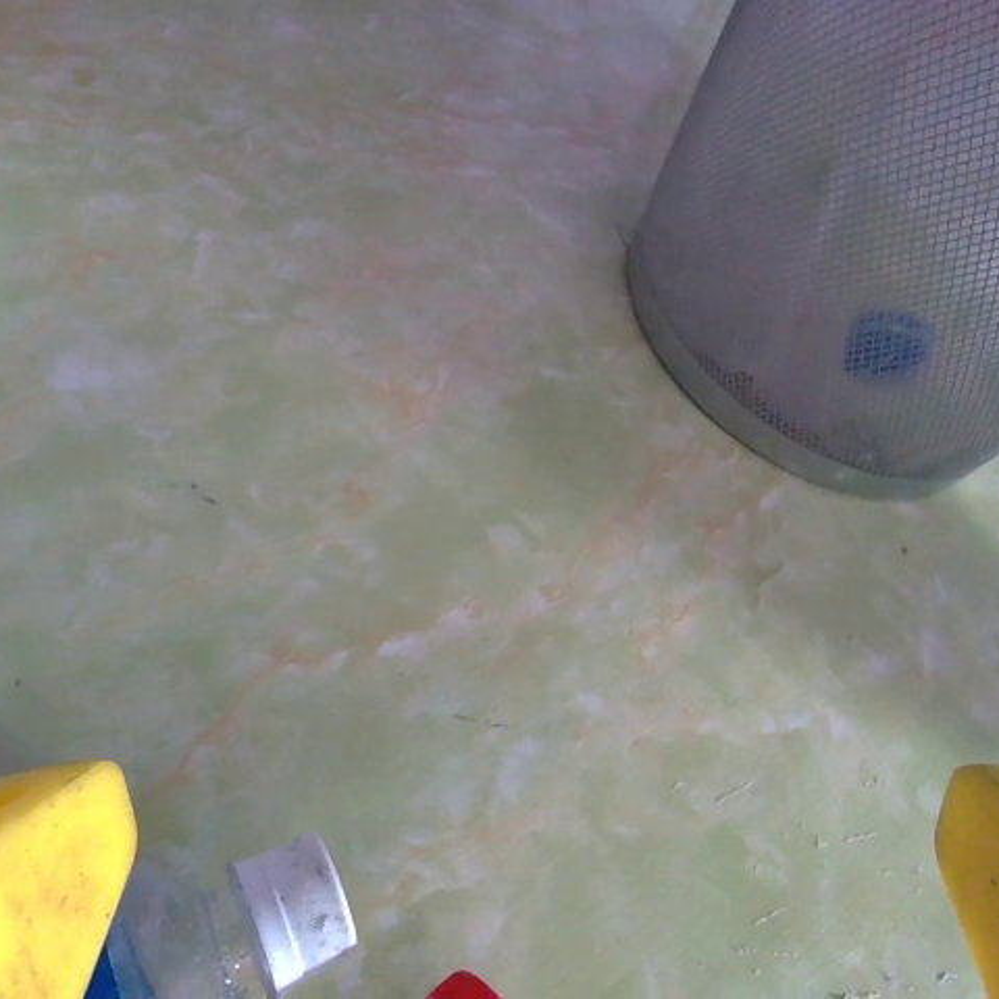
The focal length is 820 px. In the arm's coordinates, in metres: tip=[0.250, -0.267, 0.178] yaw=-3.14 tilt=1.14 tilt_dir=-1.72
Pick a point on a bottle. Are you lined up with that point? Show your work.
Bottle: at (254, 937)
Spot straight below the gripper: (352, 928)
Offset right in the picture: about -0.026 m
Offset up in the picture: about -0.008 m
Picture right, in the arm's axes = (cos(yaw), sin(yaw)) = (cos(-3.14), sin(-3.14)) = (-1.000, -0.002)
Picture up, in the arm's axes = (-sin(yaw), cos(yaw)) = (0.002, -1.000)
Move = offset right * picture right + offset up * picture up = -0.026 * (-1.000, -0.002) + (-0.008) * (0.002, -1.000) = (0.026, 0.008) m
New position = tip + move = (0.250, -0.267) + (0.026, 0.008) = (0.276, -0.259) m
Length of the move = sqrt(0.026^2 + 0.008^2) = 0.027 m
Lined up (within 0.02 m)? 0.027 >= 0.02, so no
